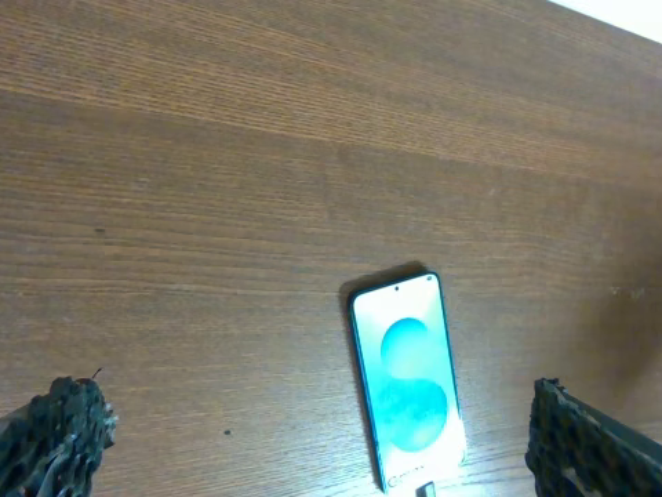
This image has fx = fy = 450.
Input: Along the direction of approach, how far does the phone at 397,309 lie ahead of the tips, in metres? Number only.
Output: 0.196
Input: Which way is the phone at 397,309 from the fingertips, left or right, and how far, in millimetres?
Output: right by 51
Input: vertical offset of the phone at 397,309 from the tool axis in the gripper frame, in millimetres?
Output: down by 106
